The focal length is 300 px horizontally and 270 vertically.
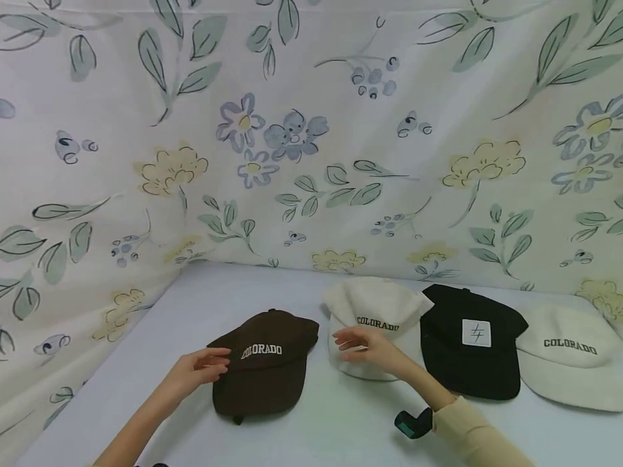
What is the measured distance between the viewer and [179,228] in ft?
2.199

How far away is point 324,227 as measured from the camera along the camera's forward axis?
682mm

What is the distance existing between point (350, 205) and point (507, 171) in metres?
0.296

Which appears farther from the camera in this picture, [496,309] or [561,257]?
[561,257]

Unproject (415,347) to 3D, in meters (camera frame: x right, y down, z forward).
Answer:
(0.200, 0.245, 0.579)

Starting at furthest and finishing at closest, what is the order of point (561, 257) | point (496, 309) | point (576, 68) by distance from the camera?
point (561, 257) > point (496, 309) > point (576, 68)

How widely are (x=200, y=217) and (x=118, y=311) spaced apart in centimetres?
26.1

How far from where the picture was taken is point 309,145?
570 mm

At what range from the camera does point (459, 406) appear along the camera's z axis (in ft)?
1.292

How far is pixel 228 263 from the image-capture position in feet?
2.785

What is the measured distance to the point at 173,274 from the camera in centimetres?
76.7

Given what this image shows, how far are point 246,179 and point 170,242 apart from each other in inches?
9.68

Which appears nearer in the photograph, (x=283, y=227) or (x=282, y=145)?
(x=282, y=145)

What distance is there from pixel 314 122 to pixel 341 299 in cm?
38.9

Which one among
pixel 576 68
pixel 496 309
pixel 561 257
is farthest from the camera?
pixel 561 257

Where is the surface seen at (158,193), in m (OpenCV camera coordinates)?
(-0.292, -0.085, 0.590)

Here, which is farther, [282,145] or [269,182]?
[269,182]

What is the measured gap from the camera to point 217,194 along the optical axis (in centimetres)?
67.0

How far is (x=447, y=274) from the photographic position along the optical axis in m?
0.730

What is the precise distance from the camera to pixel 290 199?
2.185ft

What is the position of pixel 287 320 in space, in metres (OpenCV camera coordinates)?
(-0.049, 0.196, 0.619)

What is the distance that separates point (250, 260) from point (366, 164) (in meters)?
0.429

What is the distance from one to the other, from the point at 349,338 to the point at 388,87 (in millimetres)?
467
